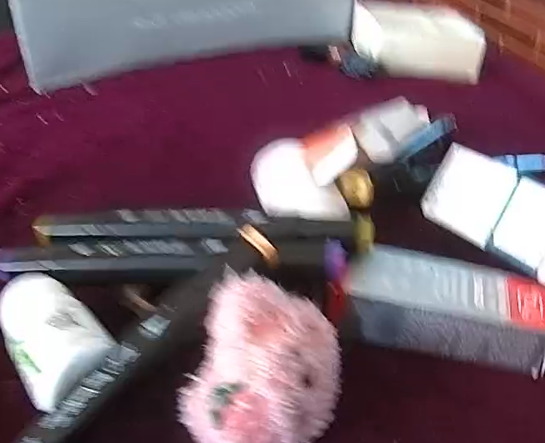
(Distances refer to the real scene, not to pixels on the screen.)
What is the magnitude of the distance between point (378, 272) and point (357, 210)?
0.219 ft

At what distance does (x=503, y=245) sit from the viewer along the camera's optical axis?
0.19 meters

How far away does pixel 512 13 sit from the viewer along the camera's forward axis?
952mm

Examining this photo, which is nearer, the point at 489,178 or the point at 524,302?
the point at 524,302

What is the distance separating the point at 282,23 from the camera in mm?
428

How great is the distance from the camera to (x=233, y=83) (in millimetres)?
381

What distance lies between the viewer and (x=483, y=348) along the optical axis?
17.2cm

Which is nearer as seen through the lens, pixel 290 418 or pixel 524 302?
pixel 290 418

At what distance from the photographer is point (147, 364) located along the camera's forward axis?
0.15m

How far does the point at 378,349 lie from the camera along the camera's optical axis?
0.621 feet

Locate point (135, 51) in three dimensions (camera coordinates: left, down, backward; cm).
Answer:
(11.2, -14.4, -39.7)

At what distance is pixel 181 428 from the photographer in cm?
16.1

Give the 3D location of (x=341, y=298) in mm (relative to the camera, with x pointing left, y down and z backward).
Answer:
(-24, 27, -179)

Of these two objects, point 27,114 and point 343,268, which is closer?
point 343,268

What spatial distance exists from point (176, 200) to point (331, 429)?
14.7 centimetres

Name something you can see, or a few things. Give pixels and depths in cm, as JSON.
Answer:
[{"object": "sixth marker", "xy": [79, 415], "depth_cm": 13.7}]

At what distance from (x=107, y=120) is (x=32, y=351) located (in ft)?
0.73

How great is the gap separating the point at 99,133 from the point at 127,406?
0.21 m
